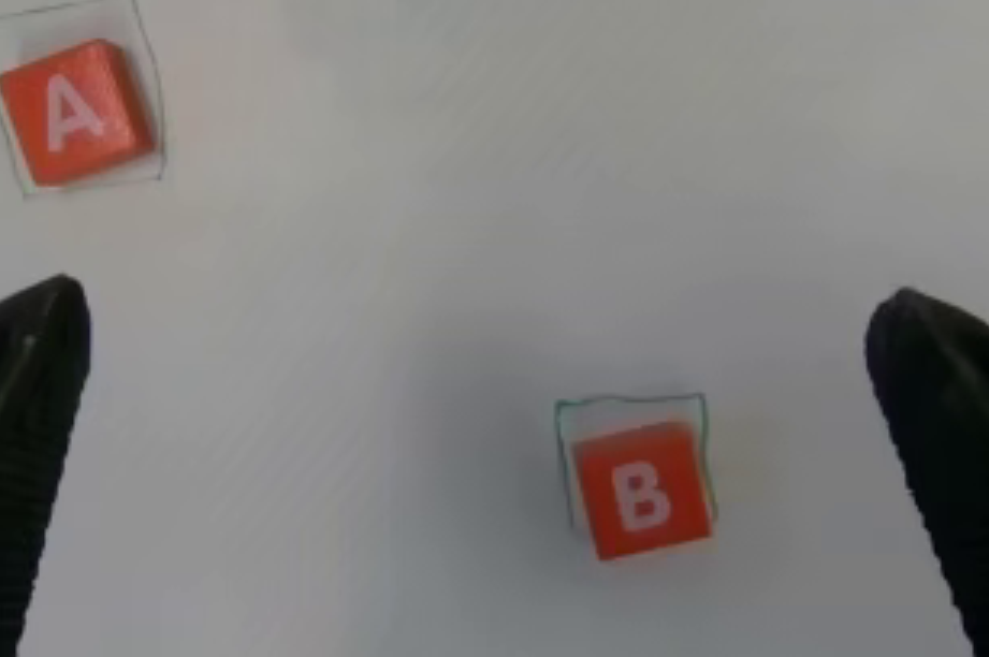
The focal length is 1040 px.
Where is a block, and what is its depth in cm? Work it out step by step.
Position in the image: (69, 91)
Edges: (14, 134), (136, 92)
Size in pixels = √((136 - 14)² + (134 - 92)²) = 129 px
True size ≈ 3.3 cm
Depth = focal length × true size / size in pixels = 1040 × 3.3 / 129 = 26.6 cm
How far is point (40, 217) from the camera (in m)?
0.284
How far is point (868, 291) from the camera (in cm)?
27.0
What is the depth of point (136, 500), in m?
0.292
